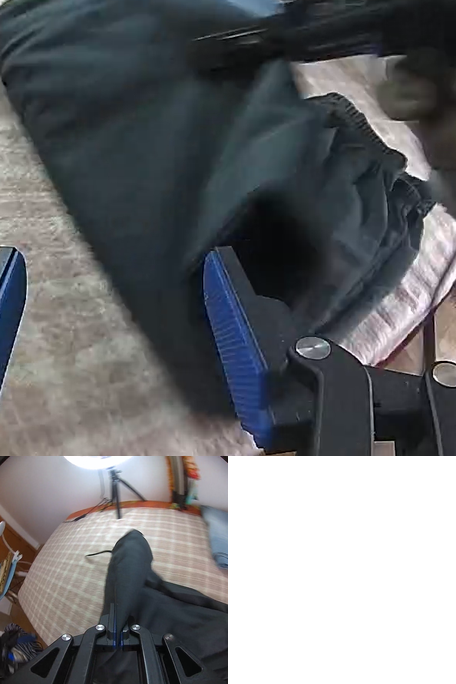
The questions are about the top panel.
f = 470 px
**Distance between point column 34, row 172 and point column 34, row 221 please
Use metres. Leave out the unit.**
0.037

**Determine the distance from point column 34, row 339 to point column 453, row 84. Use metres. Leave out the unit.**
0.231

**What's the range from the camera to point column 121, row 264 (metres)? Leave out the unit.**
0.250

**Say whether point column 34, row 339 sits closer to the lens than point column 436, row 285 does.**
Yes.

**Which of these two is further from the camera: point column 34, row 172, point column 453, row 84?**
point column 34, row 172

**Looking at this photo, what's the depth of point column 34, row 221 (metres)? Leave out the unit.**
0.250

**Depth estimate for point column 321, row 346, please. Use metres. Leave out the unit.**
0.085

